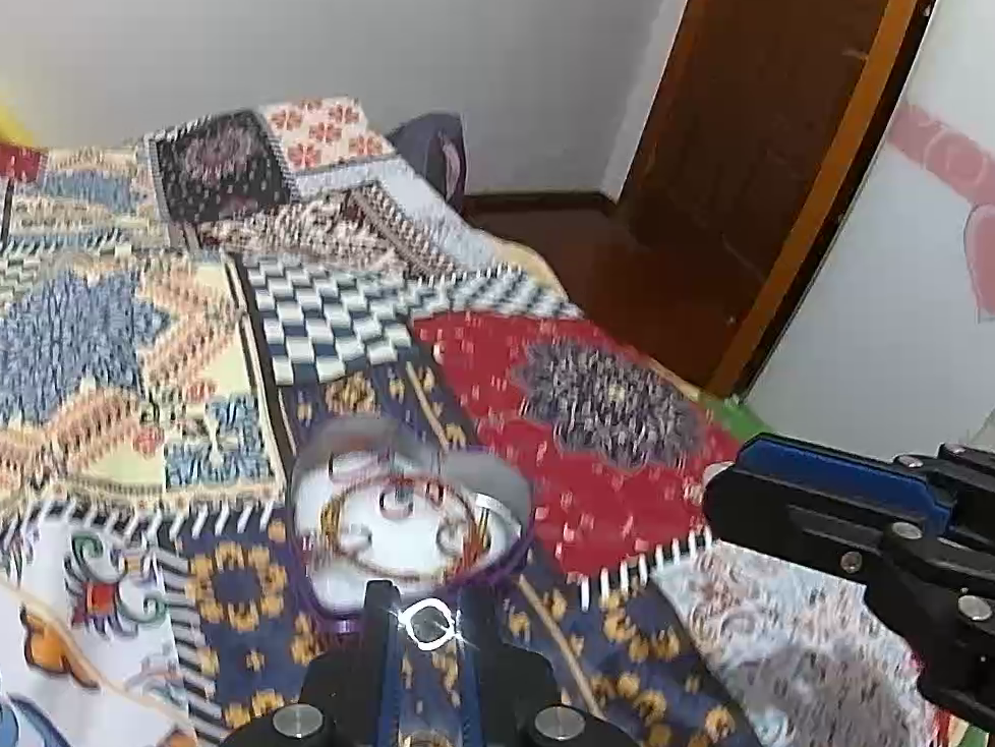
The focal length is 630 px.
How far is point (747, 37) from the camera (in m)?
1.386
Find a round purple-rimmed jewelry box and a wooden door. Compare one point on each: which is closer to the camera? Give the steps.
Round purple-rimmed jewelry box: at (406, 525), depth ≈ 24.9 cm
Wooden door: at (786, 43), depth ≈ 127.0 cm
Depths: 24.9 < 127.0
Answer: round purple-rimmed jewelry box
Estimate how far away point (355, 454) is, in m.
0.276
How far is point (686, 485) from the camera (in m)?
0.301
